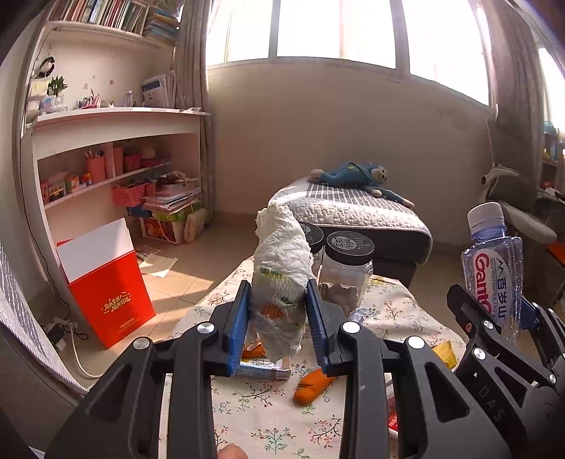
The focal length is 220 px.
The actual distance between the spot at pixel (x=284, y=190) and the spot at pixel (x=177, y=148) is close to 82 cm.
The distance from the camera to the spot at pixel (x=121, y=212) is 107 cm.
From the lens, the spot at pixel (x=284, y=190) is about 84 cm away.
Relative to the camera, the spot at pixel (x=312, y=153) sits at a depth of 116 cm.
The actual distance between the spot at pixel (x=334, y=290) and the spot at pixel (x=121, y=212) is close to 127 cm.
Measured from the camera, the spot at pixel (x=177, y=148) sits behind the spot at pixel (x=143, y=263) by 21 cm.
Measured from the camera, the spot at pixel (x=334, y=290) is 38 cm away.
